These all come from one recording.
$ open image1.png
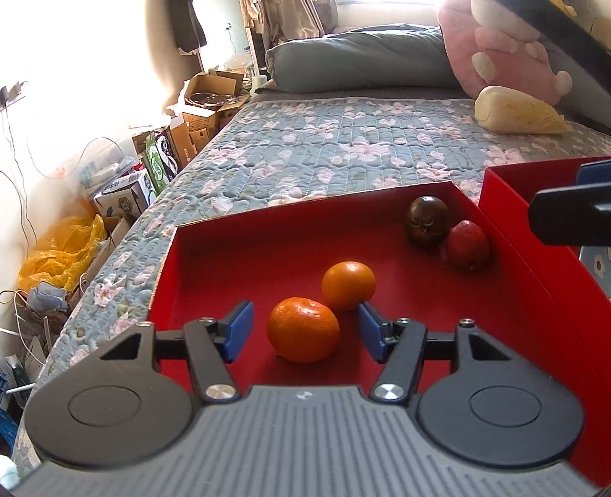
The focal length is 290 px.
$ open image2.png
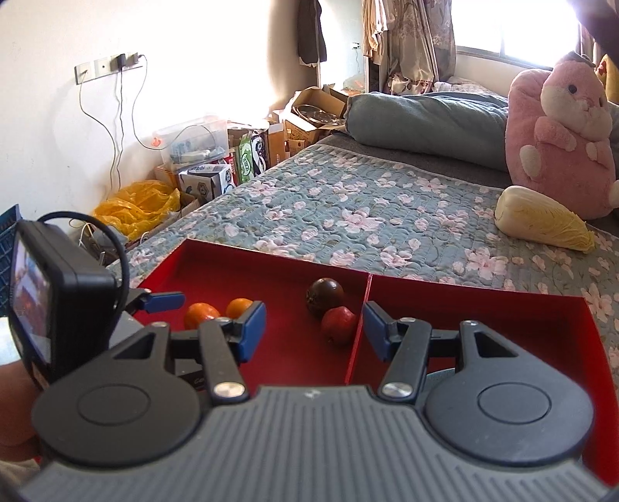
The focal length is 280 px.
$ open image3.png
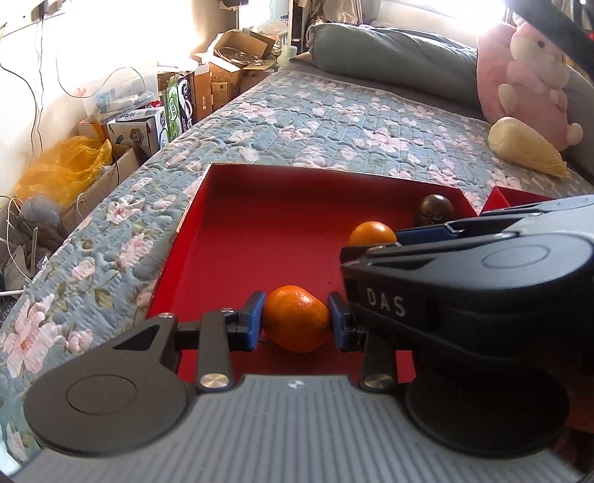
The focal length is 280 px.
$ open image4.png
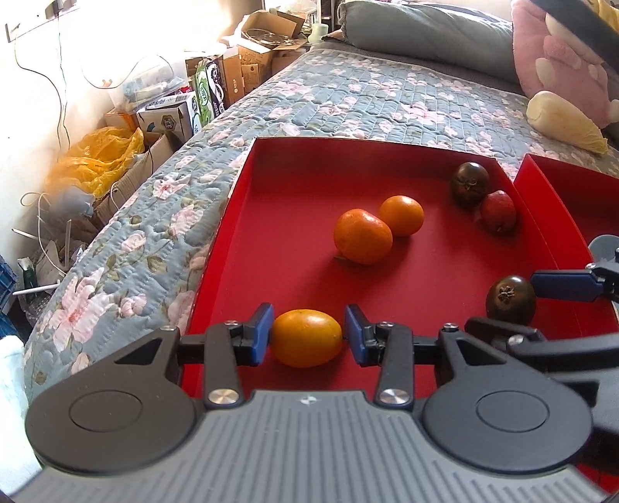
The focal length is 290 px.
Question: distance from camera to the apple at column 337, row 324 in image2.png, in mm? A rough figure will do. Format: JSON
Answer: {"answer_mm": 249}

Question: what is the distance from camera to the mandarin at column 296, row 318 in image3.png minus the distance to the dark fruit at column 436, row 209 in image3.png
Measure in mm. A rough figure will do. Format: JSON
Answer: {"answer_mm": -83}

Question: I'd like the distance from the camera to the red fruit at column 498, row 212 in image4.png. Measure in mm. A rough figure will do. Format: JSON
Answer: {"answer_mm": 200}

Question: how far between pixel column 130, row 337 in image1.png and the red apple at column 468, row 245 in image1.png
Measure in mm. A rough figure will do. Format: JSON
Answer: {"answer_mm": 198}

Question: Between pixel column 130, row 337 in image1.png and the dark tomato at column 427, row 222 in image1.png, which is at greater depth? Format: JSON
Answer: {"answer": "dark tomato at column 427, row 222 in image1.png"}

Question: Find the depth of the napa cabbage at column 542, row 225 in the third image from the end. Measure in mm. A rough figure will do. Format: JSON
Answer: {"answer_mm": 343}

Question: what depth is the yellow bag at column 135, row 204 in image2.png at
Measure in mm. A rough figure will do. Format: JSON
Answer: {"answer_mm": 1041}

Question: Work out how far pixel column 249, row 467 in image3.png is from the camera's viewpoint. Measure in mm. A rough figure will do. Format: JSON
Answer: {"answer_mm": 35}

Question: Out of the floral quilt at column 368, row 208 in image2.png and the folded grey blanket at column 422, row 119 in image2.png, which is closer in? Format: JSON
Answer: {"answer": "floral quilt"}

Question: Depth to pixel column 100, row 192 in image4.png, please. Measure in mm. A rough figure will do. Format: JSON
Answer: {"answer_mm": 687}

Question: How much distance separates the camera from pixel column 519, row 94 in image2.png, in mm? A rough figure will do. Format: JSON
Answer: {"answer_mm": 465}

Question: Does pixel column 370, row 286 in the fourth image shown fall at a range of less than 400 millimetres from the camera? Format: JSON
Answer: {"answer": true}

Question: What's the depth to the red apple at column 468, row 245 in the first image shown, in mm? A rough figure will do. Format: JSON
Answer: {"answer_mm": 174}

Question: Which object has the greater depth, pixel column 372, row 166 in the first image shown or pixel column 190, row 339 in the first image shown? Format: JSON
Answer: {"answer": "pixel column 372, row 166 in the first image shown"}

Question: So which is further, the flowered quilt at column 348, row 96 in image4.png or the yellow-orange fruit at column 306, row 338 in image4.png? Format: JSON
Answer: {"answer": "flowered quilt"}

